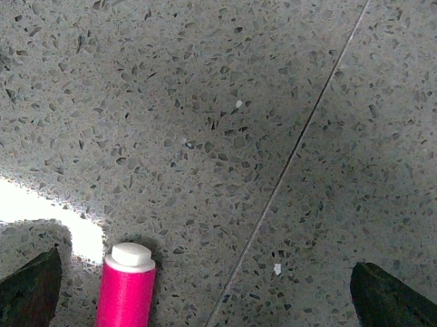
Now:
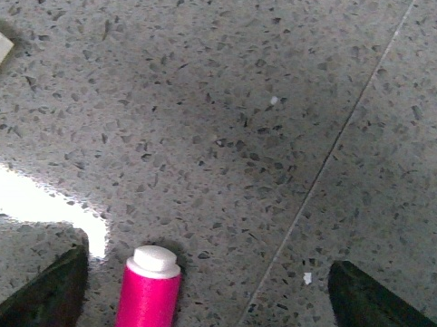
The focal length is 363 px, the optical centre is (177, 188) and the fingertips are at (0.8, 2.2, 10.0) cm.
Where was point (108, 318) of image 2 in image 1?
[91, 312]
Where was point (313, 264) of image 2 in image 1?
[282, 256]
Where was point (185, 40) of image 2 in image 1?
[153, 50]
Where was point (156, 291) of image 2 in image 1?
[133, 285]
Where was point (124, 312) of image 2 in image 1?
[104, 307]
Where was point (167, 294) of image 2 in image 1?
[143, 288]
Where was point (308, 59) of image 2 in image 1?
[270, 64]
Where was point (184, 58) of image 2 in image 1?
[153, 67]
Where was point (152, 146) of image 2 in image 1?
[126, 150]
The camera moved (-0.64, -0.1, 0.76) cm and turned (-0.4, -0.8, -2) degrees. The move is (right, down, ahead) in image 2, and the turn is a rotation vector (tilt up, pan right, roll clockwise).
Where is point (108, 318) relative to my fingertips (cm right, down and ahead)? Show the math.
Match in image 1: (91, 312)
Lens distortion: small
With the camera's turn undone = (91, 312) rotated by (0.4, 0.8, 2) degrees = (92, 306)
Parallax in x = 92 - 108 = -16 px
Pixels from centre = 92 - 177 = -85 px
Depth = (focal length × move right - pixels from centre × move ahead) / parallax = (363 × (-0.64) - (-85) × 0.76) / (-16) = (-232.32 - (-64.6)) / (-16) = -167.72 / (-16) = 10.5 cm
Right of the camera = (x - centre x) × depth / focal length = (108 - 177) × 10.5 / 363 = -2.0 cm
Down from the camera = (y - centre y) × depth / focal length = (318 - 188) × 10.5 / 363 = 3.8 cm
From the fingertips = (right, down, depth) - fingertips = (-2.0, 3.8, 10.5) - (0.8, 2.2, 10.0) = (-2.8, 1.6, 0.5) cm
Is that point where the fingertips would close? maybe
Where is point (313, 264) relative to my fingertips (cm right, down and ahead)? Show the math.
Match in image 1: (282, 256)
Lens distortion: small
With the camera's turn undone = (282, 256) rotated by (0.4, 0.8, 2) degrees = (285, 257)
Parallax in x = 285 - 313 = -28 px
Pixels from centre = 285 - 177 = 108 px
Depth = (focal length × move right - pixels from centre × move ahead) / parallax = (363 × (-0.64) - 108 × 0.76) / (-28) = (-232.32 - 82.08) / (-28) = -314.4 / (-28) = 11.2 cm
Right of the camera = (x - centre x) × depth / focal length = (313 - 177) × 11.2 / 363 = 4.2 cm
Down from the camera = (y - centre y) × depth / focal length = (264 - 188) × 11.2 / 363 = 2.3 cm
From the fingertips = (right, down, depth) - fingertips = (4.2, 2.3, 11.2) - (0.8, 2.2, 10.0) = (3.4, 0.1, 1.2) cm
Is that point where the fingertips would close? maybe
